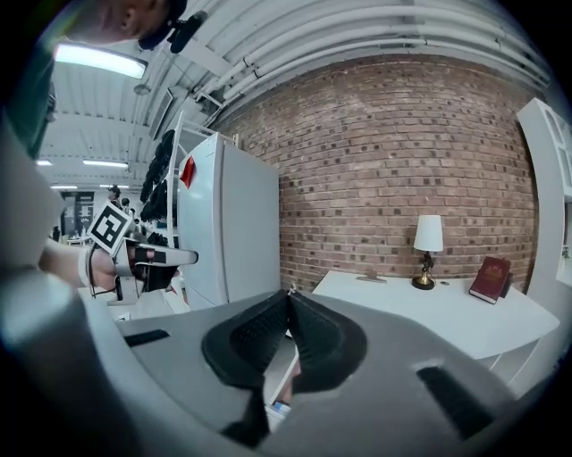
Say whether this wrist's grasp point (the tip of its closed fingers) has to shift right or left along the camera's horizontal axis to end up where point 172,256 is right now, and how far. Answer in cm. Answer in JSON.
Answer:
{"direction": "left", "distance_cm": 18.3}

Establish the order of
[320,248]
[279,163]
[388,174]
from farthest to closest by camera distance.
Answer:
[279,163]
[320,248]
[388,174]

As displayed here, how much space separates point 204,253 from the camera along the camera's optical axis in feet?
1.907

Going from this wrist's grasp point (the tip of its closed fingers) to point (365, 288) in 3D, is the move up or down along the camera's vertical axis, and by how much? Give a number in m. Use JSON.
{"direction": "down", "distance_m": 0.292}

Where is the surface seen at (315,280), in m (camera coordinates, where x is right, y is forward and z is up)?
(0.205, 0.943, -0.430)

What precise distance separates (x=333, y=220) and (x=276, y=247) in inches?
17.93

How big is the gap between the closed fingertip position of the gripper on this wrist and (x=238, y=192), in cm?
64.1

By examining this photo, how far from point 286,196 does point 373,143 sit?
28.44 inches

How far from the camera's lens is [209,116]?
137.6 cm

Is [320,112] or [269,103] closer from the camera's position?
[320,112]

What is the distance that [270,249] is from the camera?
2.998 feet

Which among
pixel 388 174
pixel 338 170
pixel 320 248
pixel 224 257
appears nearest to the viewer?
pixel 224 257

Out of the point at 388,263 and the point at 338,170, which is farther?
the point at 338,170

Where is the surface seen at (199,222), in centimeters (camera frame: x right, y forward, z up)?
(-43.0, 58.7, 0.3)

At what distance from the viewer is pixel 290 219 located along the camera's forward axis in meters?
1.032

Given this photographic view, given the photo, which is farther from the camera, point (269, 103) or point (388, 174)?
point (269, 103)

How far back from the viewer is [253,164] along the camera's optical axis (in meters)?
0.748

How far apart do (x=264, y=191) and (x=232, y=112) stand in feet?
4.895

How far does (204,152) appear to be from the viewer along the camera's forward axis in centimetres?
55.3

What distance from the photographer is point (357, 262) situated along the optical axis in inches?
31.15

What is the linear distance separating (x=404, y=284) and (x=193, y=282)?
1.230 m

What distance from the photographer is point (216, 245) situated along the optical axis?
0.551 m

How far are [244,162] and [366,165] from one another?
740 mm

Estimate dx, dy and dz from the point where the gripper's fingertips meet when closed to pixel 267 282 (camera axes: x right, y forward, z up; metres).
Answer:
(-0.131, 0.771, -0.359)

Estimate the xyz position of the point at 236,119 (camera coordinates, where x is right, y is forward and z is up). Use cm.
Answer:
(-63.3, 134.9, 129.0)

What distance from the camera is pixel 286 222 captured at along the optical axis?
1.051m

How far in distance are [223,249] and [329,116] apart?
44.54 inches
